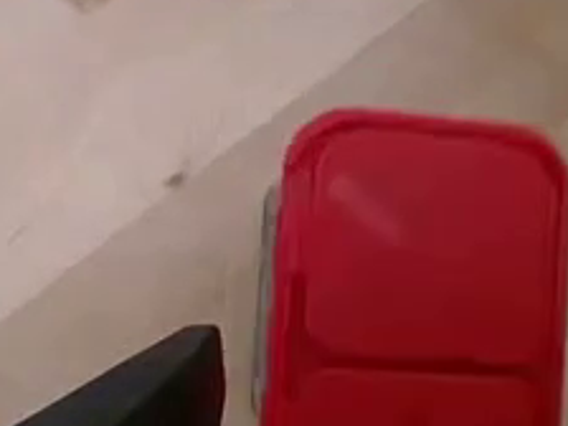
Which is closer: point (54, 356), the red lid at pixel (414, 318)? Return JSON. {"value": "red lid at pixel (414, 318)"}
Now determine: point (399, 201) or point (505, 13), which is farther from the camera? Return JSON. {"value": "point (505, 13)"}
Need depth of point (427, 244) from the camera. Answer in mm. Return JSON. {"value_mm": 125}
How far off is point (214, 3) from whoever took this picture in mm? Return JSON. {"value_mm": 209}
What depth would a depth sensor at the camera report for point (516, 338) in mm? Return JSON. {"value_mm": 125}
